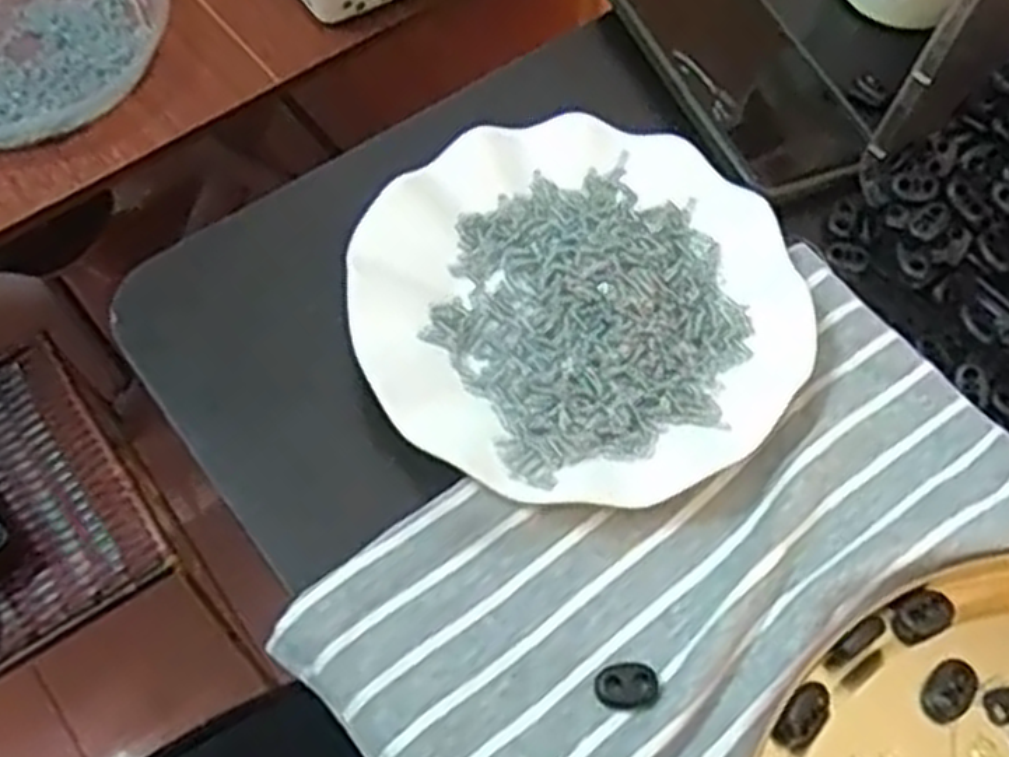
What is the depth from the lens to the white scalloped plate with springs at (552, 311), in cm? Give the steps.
Edge pixels: (345, 311), (816, 311)
Physical size across the view ≈ 19.6 cm
Apparent size = 816 − 345 = 471 px
Focal length ≈ 1070 px
Depth = focal length × physical size / apparent size = 1070 × 19.6 / 471 = 44.5 cm
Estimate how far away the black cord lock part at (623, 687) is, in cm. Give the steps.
Edge pixels: (593, 687), (660, 687)
Physical size across the view ≈ 2.3 cm
Apparent size = 660 − 593 = 67 px
Depth = focal length × physical size / apparent size = 1070 × 2.3 / 67 = 36.7 cm
